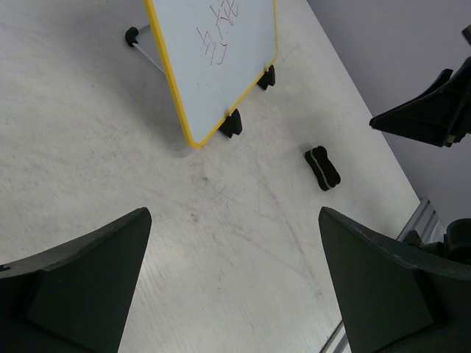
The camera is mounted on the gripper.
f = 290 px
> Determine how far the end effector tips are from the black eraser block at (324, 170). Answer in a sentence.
Measured from the fingertips, the black eraser block at (324, 170) is 34.3 centimetres away.
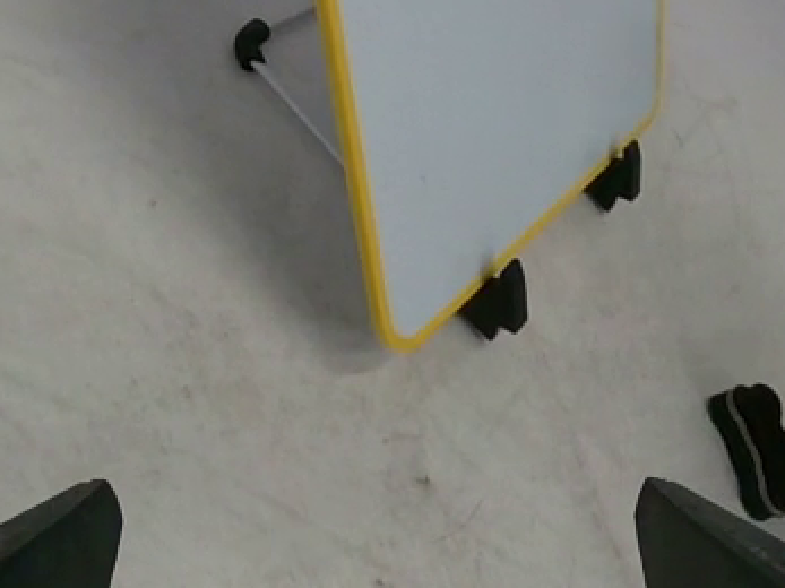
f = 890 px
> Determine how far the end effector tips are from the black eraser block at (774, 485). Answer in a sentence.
Measured from the fingertips, the black eraser block at (774, 485) is 37.1 centimetres away.
